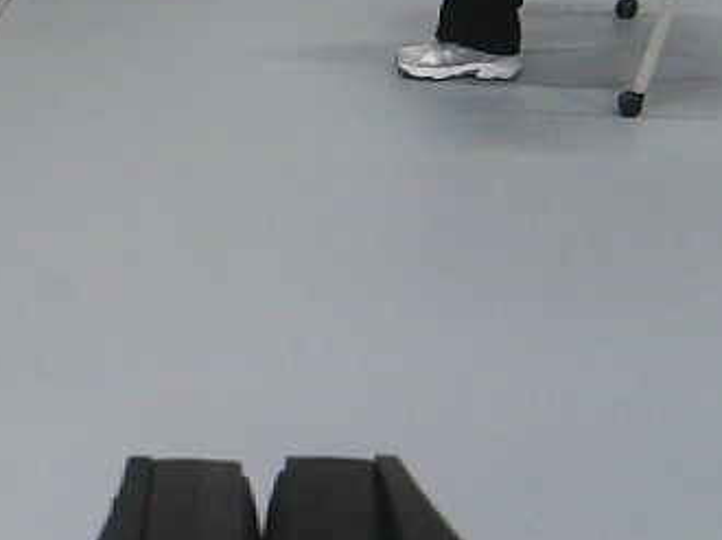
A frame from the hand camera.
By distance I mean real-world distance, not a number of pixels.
How far apart, point to point, are point (x=51, y=521) and point (x=534, y=77)?
1.75 m.
depth of point (x=143, y=267)
1.83 m.
From the camera, how far is point (x=117, y=33)?
2.75 m.
What's the camera depth reading for point (x=506, y=488)?
1.45 m.
Depth reading at point (x=51, y=521)?
1.33 m.
How far are point (x=243, y=464) and point (x=117, y=33) from each other?
1.66 m.
